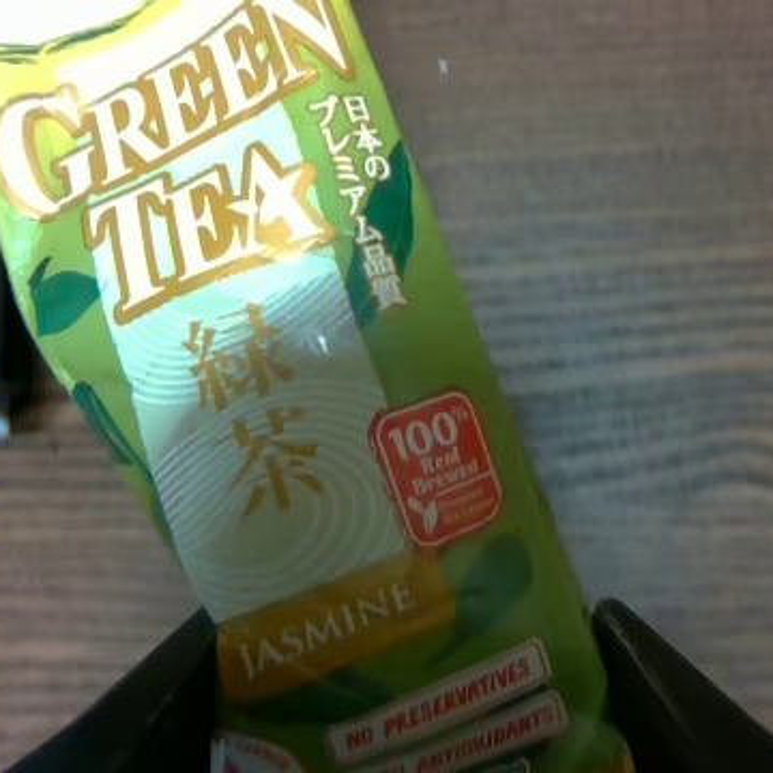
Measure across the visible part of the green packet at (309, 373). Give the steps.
True size ≈ 4.6 cm
Opposite edges: (109, 451), (468, 313)
Size in the image = √((468 - 109)² + (451 - 313)²) = 385 px
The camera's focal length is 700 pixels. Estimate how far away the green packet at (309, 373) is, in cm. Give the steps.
Depth = focal length · true size / size in the image = 700 · 4.6 / 385 = 8.4 cm
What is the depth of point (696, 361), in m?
0.123
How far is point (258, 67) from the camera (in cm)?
8.8
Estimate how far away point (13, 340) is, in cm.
12.0
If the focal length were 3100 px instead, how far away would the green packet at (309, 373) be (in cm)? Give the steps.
Depth = focal length · true size / size in the image = 3100 · 4.6 / 385 = 37.0 cm
